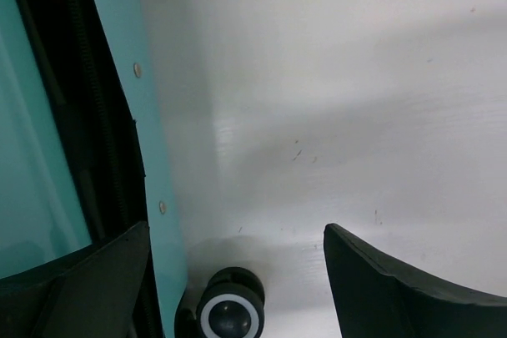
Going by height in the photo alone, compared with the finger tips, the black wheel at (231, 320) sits lower.
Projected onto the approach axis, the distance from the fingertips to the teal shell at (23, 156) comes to 1.2 cm.
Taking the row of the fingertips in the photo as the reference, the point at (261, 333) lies below it.
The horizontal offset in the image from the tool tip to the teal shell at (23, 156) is 8.2 cm to the left.
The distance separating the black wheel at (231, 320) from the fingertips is 13.3 cm.
